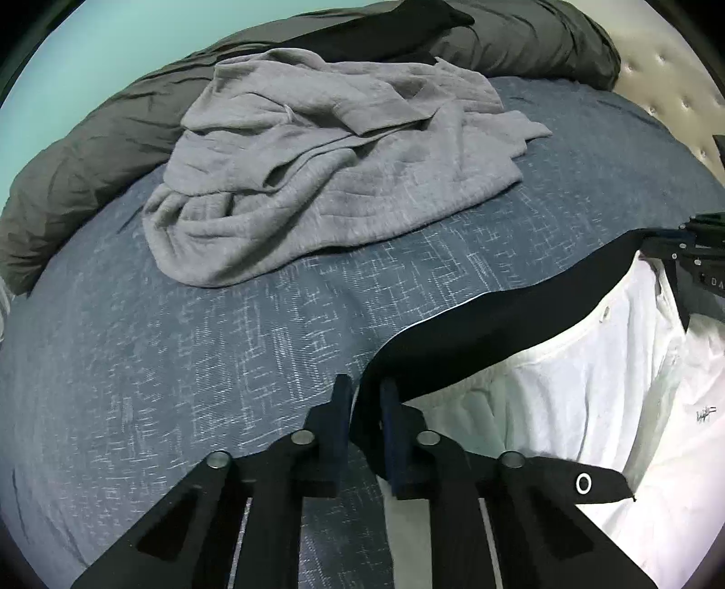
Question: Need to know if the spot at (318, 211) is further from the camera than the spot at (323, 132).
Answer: no

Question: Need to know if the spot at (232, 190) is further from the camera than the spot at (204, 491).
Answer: yes

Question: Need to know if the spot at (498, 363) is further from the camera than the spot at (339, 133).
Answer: no

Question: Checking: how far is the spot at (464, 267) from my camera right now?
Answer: 17.7 centimeters

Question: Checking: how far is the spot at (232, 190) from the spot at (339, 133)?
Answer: 11.2 centimeters

